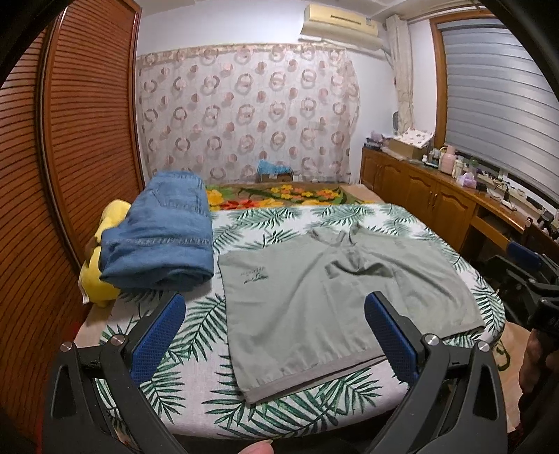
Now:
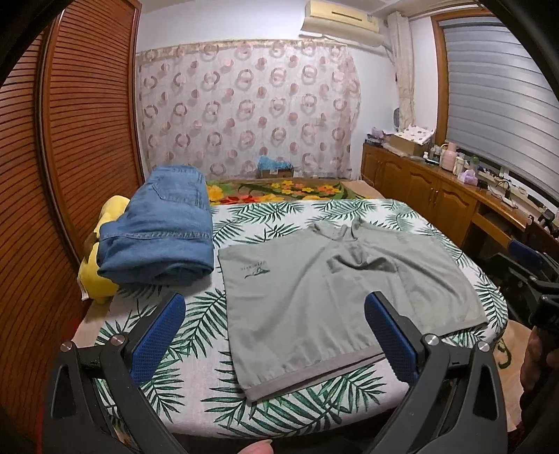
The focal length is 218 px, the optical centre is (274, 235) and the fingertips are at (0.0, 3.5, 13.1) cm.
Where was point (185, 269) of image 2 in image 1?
[185, 275]
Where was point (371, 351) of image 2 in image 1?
[367, 354]
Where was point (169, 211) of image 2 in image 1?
[170, 218]
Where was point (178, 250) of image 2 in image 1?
[179, 256]
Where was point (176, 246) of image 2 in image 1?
[177, 252]
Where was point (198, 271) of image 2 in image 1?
[199, 276]
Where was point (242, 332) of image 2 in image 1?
[241, 337]
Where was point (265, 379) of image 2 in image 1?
[263, 382]
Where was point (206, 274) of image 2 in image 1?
[206, 279]
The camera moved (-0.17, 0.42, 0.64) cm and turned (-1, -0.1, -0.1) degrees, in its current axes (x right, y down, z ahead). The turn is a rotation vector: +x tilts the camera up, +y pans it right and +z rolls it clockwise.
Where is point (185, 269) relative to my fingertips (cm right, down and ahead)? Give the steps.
Same point in image 1: (185, 275)
Lens distortion: small
Without the rotation = (185, 275) rotated by (1, 0.1, 0.1) degrees = (186, 271)
Parallax in y = 271 - 269 = 2 px, too small to triangulate
Estimated depth ~ 28.4 cm
Right of the camera ~ -12.5 cm
Down from the camera ~ 4.8 cm
Offset = (right, down, depth) - fingertips = (-12.5, 4.8, 28.4) - (0.0, 3.5, 13.1) = (-12.5, 1.3, 15.3) cm
If I closed now, would that point be between the fingertips? no
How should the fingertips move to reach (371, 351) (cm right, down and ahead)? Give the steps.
Same point in image 1: (367, 354)
Lens distortion: too large to triangulate
Estimated depth ~ 20.8 cm
Right of the camera ~ 11.3 cm
Down from the camera ~ 13.5 cm
Offset = (right, down, depth) - fingertips = (11.3, 13.5, 20.8) - (0.0, 3.5, 13.1) = (11.3, 10.0, 7.7) cm
If I closed now, would that point be between the fingertips? no
